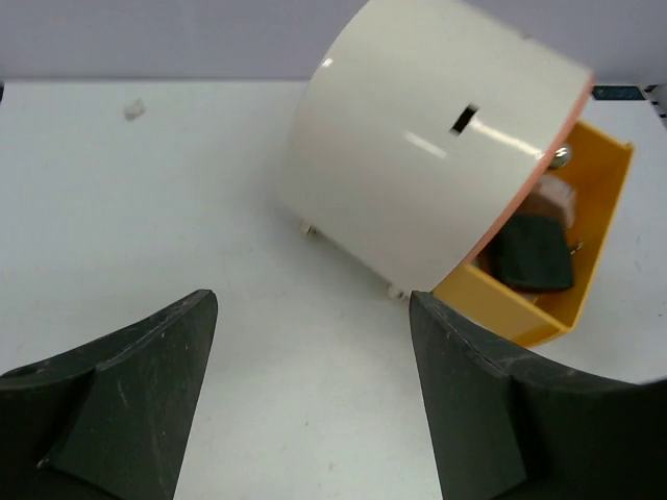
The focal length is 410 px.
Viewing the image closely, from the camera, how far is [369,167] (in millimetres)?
295

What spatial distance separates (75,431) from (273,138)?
0.501m

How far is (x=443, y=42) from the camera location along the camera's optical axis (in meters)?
0.283

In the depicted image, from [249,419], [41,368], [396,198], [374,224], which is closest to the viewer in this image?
[41,368]

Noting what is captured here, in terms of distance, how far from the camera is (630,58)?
0.665m

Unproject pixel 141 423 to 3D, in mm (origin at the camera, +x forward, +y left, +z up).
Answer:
(92, 42, -38)

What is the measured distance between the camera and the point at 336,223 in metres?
0.348

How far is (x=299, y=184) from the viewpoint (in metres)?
0.339

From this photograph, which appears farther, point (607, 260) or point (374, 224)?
point (607, 260)

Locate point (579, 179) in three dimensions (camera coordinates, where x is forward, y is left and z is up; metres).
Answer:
(0.432, -0.271, 0.079)

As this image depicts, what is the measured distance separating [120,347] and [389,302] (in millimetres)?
397

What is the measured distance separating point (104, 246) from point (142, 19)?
0.267 metres

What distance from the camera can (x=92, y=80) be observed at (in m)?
0.527

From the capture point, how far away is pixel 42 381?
0.067 m

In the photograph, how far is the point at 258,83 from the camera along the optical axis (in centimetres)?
56.8

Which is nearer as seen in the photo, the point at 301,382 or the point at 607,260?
the point at 301,382

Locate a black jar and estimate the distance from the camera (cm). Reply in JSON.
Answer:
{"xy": [532, 253], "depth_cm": 33.7}

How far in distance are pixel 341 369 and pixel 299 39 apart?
1.362 ft
